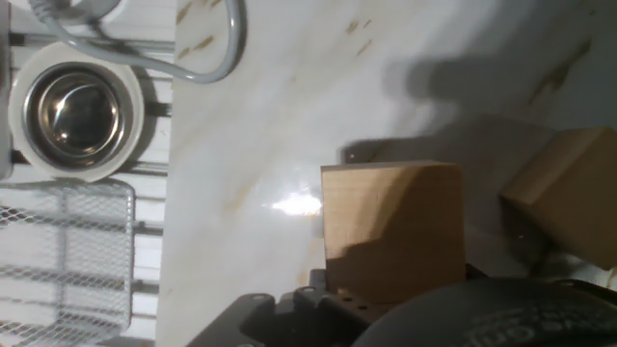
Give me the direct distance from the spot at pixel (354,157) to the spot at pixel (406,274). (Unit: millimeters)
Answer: approx 160 mm
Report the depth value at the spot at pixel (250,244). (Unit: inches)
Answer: Roughly 12.8 in.
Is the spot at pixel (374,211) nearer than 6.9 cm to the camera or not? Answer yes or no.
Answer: No.
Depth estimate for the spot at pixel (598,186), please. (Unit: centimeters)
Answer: It's roughly 24.5 cm from the lens.
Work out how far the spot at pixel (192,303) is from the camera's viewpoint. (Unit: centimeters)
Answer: I'd estimate 33.2 cm.
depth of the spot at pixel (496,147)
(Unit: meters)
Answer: The camera is 0.305 m from the spot at pixel (496,147).
